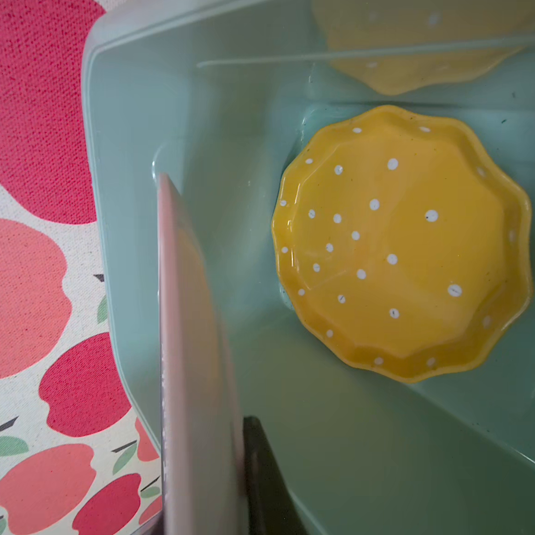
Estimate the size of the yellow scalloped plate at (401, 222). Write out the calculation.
Physical size ≈ 18.5 cm
Edges: (318, 337), (486, 152)
Size in the image = √((486 − 318)² + (337 − 152)²) = 250 px
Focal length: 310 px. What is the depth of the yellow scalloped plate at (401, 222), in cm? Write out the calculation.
Distance from the camera = focal length × physical size ÷ size in the image = 310 × 18.5 ÷ 250 = 22.9 cm
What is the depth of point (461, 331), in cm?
21.5
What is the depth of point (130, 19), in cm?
13.1
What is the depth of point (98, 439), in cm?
50.4
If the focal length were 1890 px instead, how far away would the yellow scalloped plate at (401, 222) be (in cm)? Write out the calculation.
Distance from the camera = focal length × physical size ÷ size in the image = 1890 × 18.5 ÷ 250 = 139.9 cm
